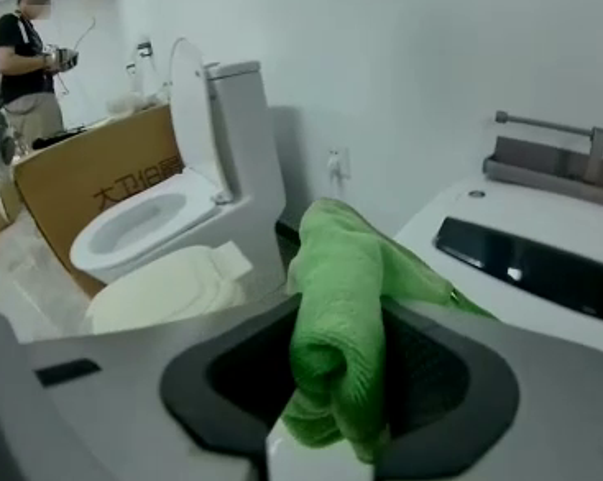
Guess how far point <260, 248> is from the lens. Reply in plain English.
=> The camera is separated from point <260, 248> by 29 inches.
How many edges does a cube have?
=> Twelve edges.
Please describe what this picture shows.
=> The picture shows a gripper with a green cloth in a white-walled room containing a toilet, a large cardboard panel, a white appliance with a dark panel, and a person standing in the background.
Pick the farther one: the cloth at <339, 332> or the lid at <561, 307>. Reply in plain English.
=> When the cloth at <339, 332> and the lid at <561, 307> are compared by camera distance, the farther is the lid.
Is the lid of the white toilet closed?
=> No, it is raised.
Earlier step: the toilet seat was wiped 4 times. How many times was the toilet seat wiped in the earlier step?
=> The toilet seat was wiped 4 times.
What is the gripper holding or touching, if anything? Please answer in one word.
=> Cloth
